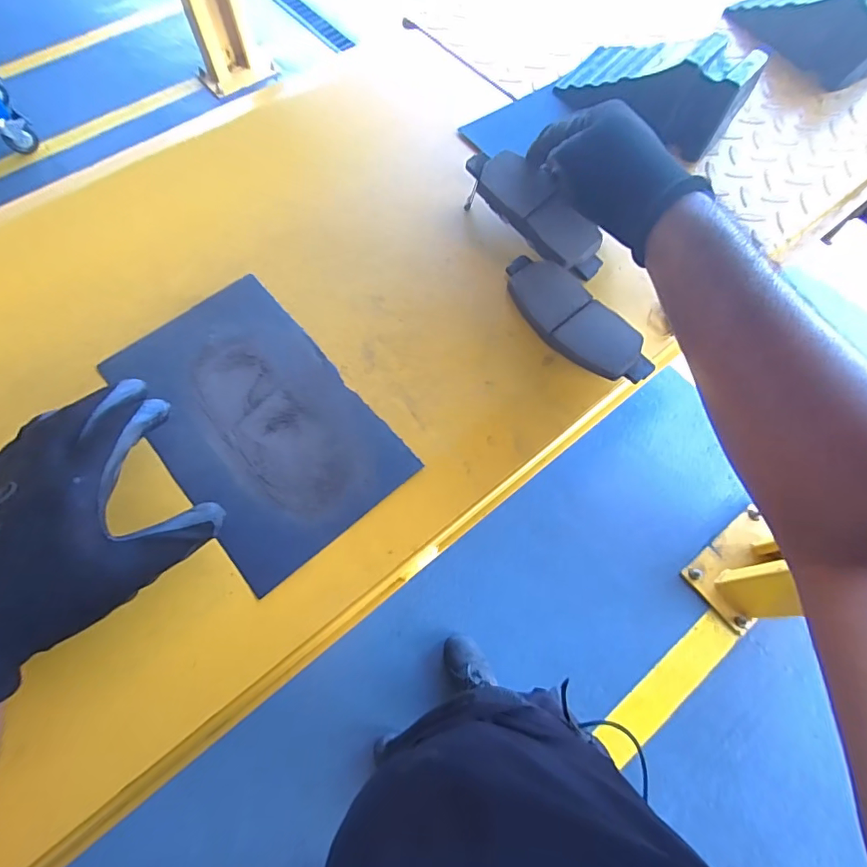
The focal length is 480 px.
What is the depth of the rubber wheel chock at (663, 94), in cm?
48.3
